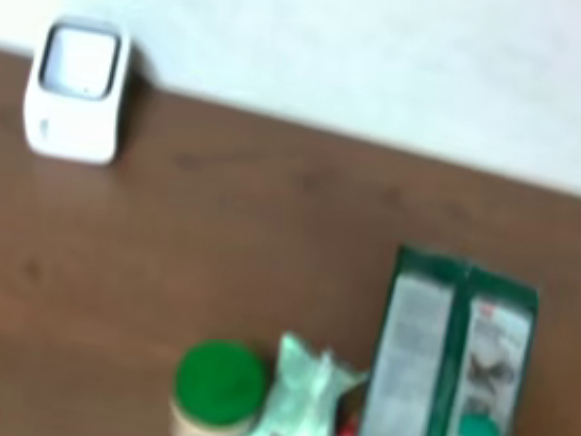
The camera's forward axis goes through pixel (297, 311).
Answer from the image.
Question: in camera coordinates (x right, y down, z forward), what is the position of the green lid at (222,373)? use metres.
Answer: (-0.055, 0.047, 0.506)

